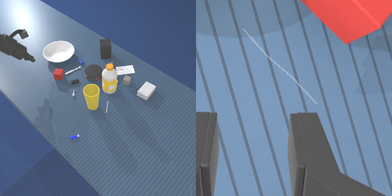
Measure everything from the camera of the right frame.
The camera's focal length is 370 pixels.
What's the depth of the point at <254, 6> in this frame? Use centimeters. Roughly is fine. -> approximately 21 cm
